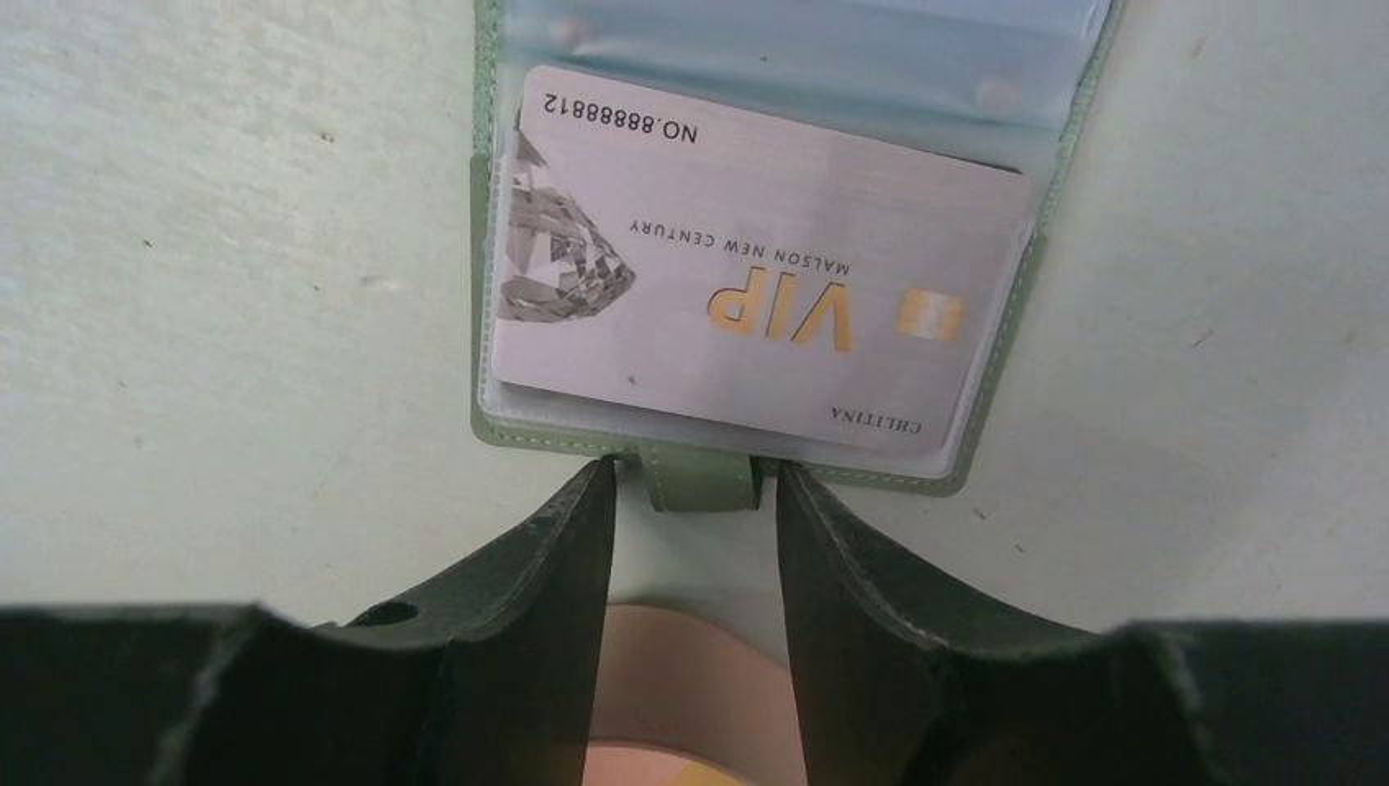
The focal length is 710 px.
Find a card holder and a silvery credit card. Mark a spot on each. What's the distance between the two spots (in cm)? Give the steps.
Card holder: at (977, 97), depth ≈ 12.0 cm
Silvery credit card: at (754, 271), depth ≈ 12.3 cm
Offset in the image plane ≈ 4.8 cm
Depth offset = 12.3 − 12.0 = 0.3 cm
Total distance = √(offset in the image plane² + depth offset²) = √(4.8² + 0.3²) = 4.8 cm
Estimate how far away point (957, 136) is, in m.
0.122
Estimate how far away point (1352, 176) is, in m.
0.128
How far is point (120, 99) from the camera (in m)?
0.121
